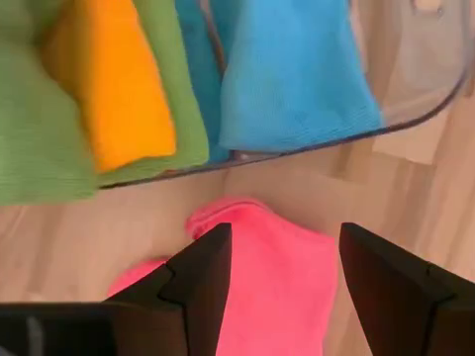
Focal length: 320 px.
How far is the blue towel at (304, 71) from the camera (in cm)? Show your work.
Actual size ~ 8.1 cm
Edge pixels: (223, 77), (362, 68)
Size in pixels = sqrt((362 - 223)**2 + (77 - 68)**2) = 139 px
Depth = focal length * actual size / size in pixels = 320 * 8.1 / 139 = 18.6 cm
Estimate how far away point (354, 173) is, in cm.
22.7
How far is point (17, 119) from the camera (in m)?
0.123
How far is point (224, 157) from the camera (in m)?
0.224
